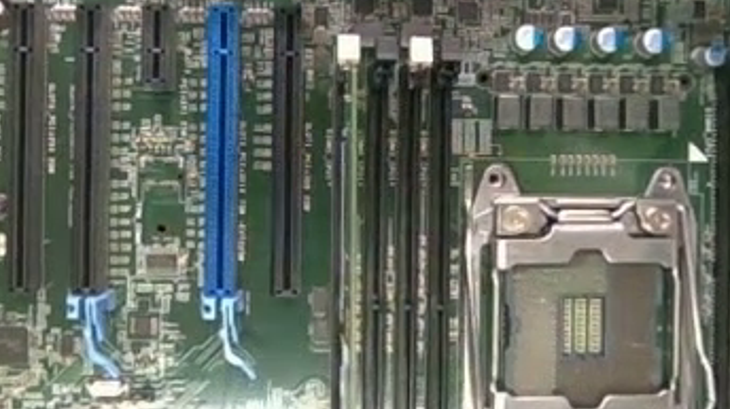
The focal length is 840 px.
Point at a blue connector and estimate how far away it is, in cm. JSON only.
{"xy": [219, 299], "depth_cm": 25.9}
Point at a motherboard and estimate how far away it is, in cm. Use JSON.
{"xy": [370, 159], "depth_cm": 26.9}
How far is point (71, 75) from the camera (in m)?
0.267
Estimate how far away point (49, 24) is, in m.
0.267
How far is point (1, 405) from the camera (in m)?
0.265
